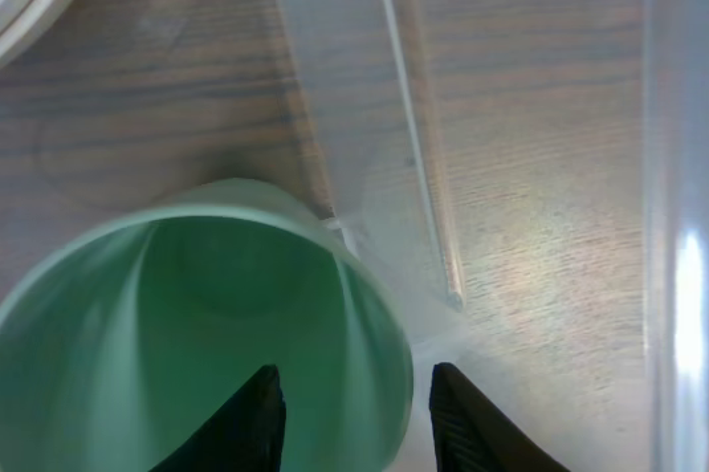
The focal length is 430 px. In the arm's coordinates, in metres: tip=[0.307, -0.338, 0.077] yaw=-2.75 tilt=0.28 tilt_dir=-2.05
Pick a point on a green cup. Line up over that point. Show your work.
Green cup: at (208, 288)
Spot straight below the gripper: (317, 268)
Offset right in the image ≈ -0.041 m
Offset up in the image ≈ -0.006 m
Image right, in the arm's axes = (cos(yaw), sin(yaw)) = (cos(-2.75), sin(-2.75)) = (-0.924, -0.382)
Image up, in the arm's axes = (-sin(yaw), cos(yaw)) = (0.382, -0.924)
Move = offset right × image right + offset up × image up = -0.041 × (-0.924, -0.382) + (-0.006) × (0.382, -0.924) = (0.036, 0.021) m
Goal = tip + move = (0.307, -0.338) + (0.036, 0.021) = (0.343, -0.317) m
Distance to move = √(0.036² + 0.021²) = 0.042 m
Lined up before the move (within 0.02 m)? 0.042 ≥ 0.02, so no
